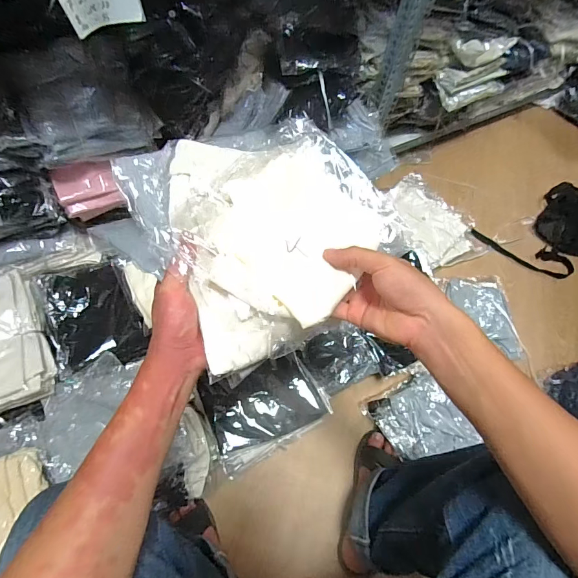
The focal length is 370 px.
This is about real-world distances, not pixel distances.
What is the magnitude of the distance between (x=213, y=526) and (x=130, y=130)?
2.625 ft

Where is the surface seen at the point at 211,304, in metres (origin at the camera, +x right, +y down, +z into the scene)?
(-0.080, 0.016, 0.382)

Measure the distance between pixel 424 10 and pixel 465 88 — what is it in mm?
350

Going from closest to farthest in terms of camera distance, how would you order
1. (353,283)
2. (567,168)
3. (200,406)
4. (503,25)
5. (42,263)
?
(353,283)
(200,406)
(42,263)
(503,25)
(567,168)

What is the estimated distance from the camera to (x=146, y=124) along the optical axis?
77.1 cm

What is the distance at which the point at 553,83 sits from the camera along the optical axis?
129.9 cm

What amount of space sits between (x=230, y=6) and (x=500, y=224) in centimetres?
91.9

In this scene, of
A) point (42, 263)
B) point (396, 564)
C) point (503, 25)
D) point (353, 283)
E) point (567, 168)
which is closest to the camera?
point (353, 283)

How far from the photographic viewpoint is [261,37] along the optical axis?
83.5 cm

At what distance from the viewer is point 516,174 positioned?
3.969 feet

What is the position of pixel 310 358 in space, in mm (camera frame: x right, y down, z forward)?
(48, 155, 832)

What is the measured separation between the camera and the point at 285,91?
2.772 ft

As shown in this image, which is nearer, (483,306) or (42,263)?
(42,263)

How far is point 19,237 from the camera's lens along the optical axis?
2.560ft

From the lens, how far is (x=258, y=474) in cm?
78.2

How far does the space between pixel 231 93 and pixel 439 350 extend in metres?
0.789

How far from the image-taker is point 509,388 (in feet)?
1.030

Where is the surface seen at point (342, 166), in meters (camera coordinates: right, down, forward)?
(0.060, -0.137, 0.419)

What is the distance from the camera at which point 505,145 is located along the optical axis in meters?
1.268

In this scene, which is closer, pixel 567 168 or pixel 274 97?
pixel 274 97

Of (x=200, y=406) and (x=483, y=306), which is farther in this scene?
(x=483, y=306)

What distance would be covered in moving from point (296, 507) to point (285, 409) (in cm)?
20.6

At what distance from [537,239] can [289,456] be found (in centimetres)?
93.0
